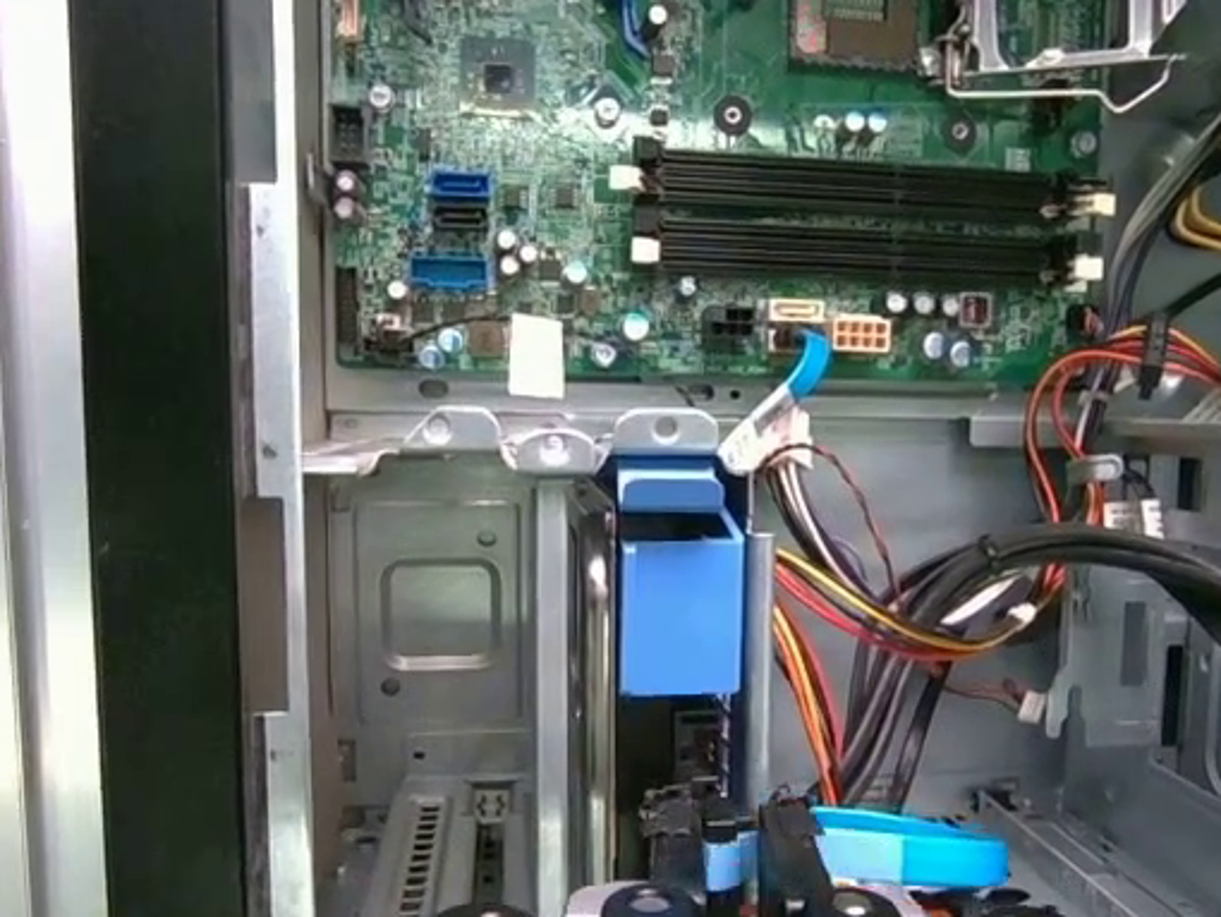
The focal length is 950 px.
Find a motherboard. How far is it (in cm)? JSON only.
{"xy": [659, 130], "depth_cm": 28.8}
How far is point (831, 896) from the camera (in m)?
0.116
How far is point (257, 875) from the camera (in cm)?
13.8
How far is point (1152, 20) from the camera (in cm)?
28.3
